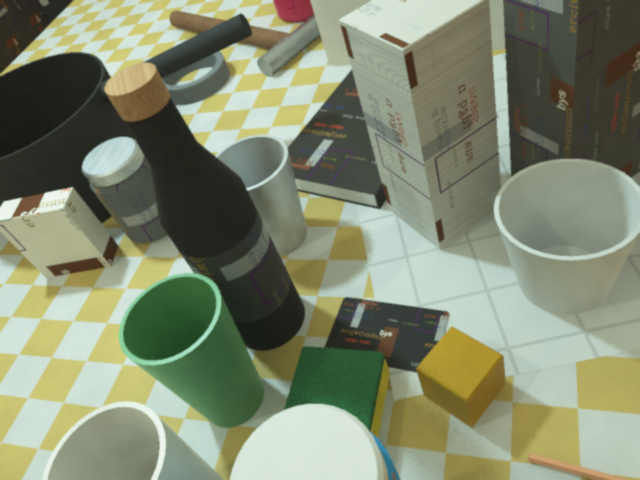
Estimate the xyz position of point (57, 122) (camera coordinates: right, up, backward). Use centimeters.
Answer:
(-33.2, 14.8, -73.1)

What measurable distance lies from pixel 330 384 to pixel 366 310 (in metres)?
0.083

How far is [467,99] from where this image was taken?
396 millimetres

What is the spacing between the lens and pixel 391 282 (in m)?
0.466

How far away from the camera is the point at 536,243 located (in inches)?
17.25

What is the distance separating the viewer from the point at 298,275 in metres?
0.498

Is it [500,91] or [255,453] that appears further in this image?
[500,91]

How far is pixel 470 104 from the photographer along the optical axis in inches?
15.76

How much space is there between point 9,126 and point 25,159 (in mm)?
194

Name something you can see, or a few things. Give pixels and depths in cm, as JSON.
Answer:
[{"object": "jar", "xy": [125, 187], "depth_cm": 52.5}]

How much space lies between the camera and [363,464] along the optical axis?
22.2cm

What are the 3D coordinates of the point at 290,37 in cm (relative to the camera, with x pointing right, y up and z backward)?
(-3.8, 25.8, -73.7)

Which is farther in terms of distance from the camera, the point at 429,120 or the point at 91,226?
the point at 91,226

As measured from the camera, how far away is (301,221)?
0.510 m

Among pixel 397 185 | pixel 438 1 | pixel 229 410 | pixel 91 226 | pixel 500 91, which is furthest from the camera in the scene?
pixel 500 91

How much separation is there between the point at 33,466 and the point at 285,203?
0.280 meters

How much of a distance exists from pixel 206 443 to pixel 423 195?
0.242 metres

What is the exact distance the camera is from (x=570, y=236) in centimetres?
43.3
